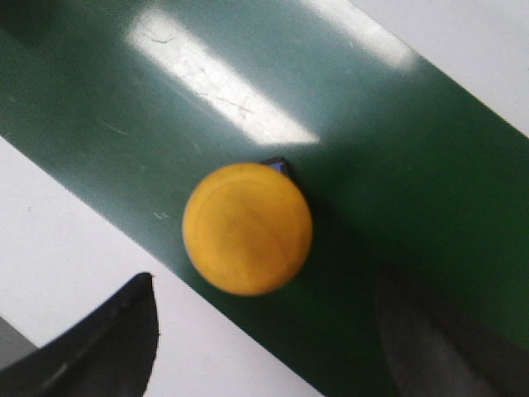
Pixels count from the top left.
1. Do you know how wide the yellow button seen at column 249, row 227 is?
It's about 4.0 centimetres across.
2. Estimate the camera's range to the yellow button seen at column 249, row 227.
The camera is 11.9 centimetres from the yellow button seen at column 249, row 227.
